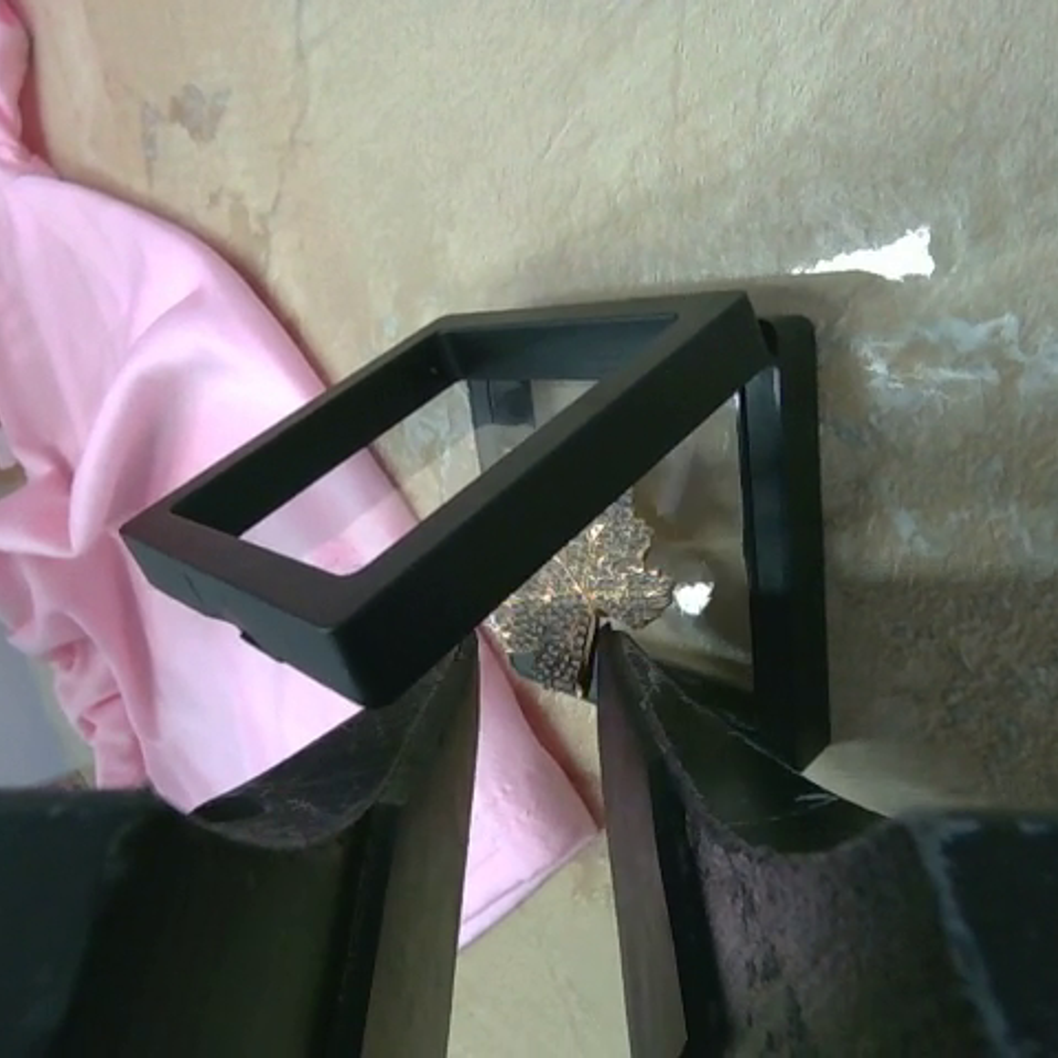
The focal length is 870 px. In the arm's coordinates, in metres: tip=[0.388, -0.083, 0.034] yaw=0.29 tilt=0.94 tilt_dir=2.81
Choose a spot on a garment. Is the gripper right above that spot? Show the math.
Garment: at (131, 358)
Where the gripper would land: (551, 639)
Error right in the image: about -0.192 m
Error up in the image: about 0.024 m
Image right, in the arm's axes = (cos(yaw), sin(yaw)) = (cos(0.29), sin(0.29)) = (0.958, 0.286)
Image up, in the arm's axes = (-sin(yaw), cos(yaw)) = (-0.286, 0.958)
Move = error right * image right + error up * image up = -0.192 * (0.958, 0.286) + 0.024 * (-0.286, 0.958) = (-0.191, -0.032) m
New position = tip + move = (0.388, -0.083) + (-0.191, -0.032) = (0.197, -0.115) m
Length of the move = sqrt((-0.191)^2 + (-0.032)^2) = 0.194 m
Lined up (within 0.02 m)? 0.194 >= 0.02, so no
